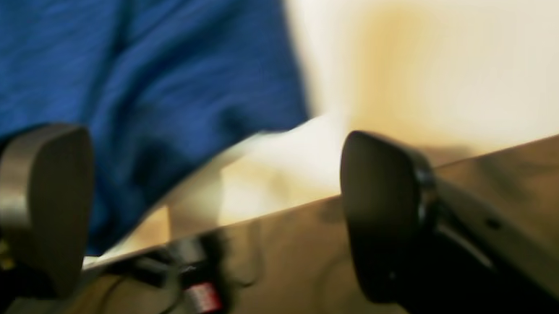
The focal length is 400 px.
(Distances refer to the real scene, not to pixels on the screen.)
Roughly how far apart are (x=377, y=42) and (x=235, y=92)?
5.4 cm

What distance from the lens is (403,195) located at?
78mm

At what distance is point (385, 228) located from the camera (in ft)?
0.272

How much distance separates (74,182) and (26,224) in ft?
0.062

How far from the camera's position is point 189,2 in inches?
5.99

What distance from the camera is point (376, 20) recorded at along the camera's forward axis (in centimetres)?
15.2

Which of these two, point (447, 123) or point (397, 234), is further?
point (447, 123)

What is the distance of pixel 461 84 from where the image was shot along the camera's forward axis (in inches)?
6.15

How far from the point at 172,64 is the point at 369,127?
8.0 cm

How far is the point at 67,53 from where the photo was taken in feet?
0.498

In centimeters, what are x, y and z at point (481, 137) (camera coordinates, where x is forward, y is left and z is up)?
(16.0, -7.3, 0.6)

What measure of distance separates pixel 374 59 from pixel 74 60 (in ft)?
0.381

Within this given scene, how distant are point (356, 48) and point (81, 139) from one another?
10.6cm

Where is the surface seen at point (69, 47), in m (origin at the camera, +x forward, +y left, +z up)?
(0.151, 0.084, 0.044)

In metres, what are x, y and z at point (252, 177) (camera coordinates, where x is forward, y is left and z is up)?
(0.166, 0.012, -0.009)

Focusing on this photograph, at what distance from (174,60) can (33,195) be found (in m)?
0.102

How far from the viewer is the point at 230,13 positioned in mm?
152

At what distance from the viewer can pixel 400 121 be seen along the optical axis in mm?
159

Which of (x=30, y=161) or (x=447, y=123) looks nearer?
(x=30, y=161)

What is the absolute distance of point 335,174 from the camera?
0.165 metres

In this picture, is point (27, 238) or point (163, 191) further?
point (163, 191)
